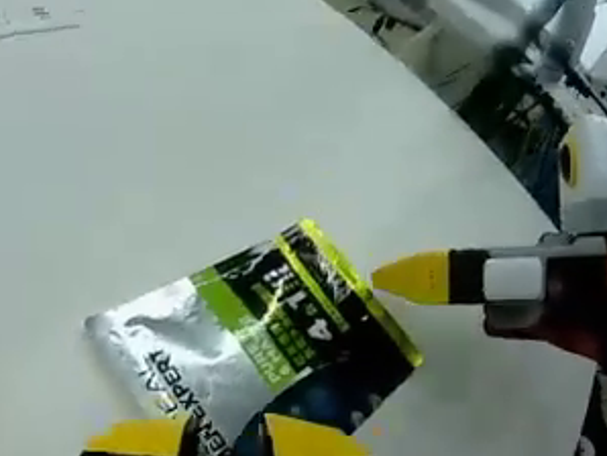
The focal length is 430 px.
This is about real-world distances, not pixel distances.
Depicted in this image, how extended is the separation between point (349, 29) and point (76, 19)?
1.381 ft

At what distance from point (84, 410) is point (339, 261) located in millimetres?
179

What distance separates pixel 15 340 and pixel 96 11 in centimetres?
33.4

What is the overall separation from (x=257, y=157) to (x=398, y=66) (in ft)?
1.301

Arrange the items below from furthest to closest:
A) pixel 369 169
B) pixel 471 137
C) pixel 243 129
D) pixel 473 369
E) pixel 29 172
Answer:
pixel 471 137
pixel 369 169
pixel 243 129
pixel 473 369
pixel 29 172

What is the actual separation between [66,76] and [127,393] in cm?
23.8

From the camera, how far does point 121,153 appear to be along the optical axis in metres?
0.253

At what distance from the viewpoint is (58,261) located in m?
0.190

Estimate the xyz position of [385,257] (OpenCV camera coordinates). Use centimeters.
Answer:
(6.1, 2.2, 31.3)

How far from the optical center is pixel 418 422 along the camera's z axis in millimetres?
238

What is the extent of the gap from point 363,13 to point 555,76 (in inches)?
81.57

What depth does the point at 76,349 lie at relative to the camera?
0.560 feet

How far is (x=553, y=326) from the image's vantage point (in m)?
0.204

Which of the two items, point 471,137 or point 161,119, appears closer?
point 161,119

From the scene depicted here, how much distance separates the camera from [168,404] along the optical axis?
0.176 meters

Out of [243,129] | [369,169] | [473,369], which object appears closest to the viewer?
[473,369]

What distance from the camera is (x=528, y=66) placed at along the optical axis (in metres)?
0.612

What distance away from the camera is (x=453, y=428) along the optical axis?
0.247 m

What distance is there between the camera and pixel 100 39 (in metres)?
0.319

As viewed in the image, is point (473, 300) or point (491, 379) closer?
point (473, 300)

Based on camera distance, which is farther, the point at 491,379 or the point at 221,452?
the point at 491,379

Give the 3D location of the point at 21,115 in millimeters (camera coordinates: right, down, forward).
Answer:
(-183, -75, 231)

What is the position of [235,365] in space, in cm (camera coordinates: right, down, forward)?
(-3.2, 6.9, 20.5)
